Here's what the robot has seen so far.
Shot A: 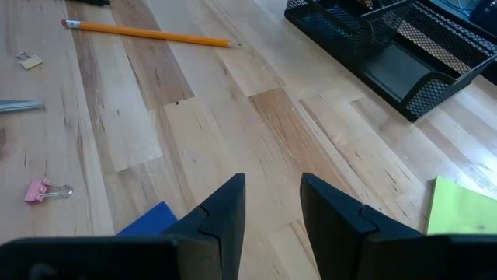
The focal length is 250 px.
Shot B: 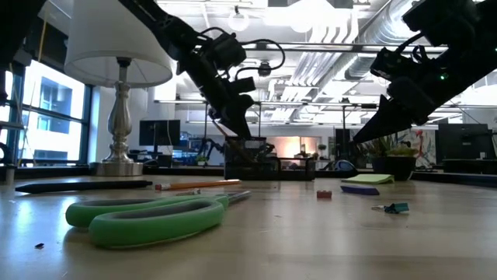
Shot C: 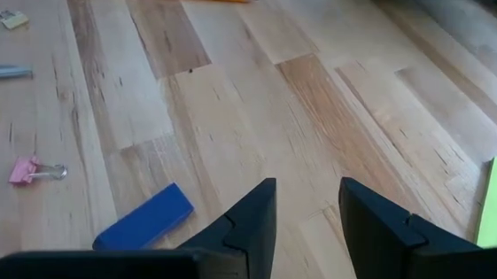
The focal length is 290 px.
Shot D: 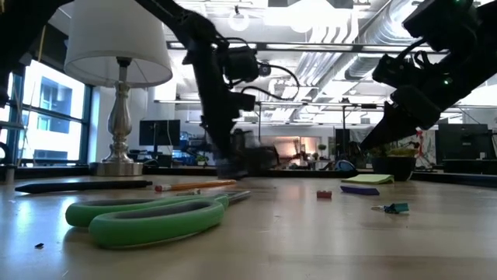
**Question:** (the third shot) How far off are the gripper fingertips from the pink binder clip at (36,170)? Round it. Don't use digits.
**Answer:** sixteen centimetres

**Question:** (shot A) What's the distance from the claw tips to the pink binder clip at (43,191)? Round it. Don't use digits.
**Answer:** sixteen centimetres

